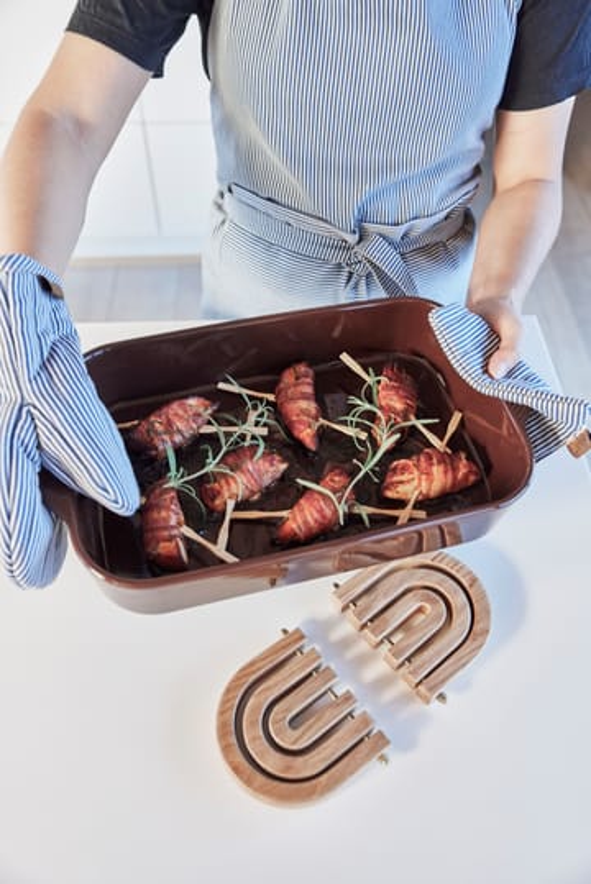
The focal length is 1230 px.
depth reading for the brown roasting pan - 1061 mm.
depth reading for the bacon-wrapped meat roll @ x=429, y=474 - 967 mm.
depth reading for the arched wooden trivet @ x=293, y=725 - 921 mm.
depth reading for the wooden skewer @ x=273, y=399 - 1039 mm.
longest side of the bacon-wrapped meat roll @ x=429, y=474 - 75 mm.
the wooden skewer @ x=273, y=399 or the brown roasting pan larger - The brown roasting pan.
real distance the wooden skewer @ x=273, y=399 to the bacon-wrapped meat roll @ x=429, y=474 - 156 mm.
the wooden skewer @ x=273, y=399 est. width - 4 mm.
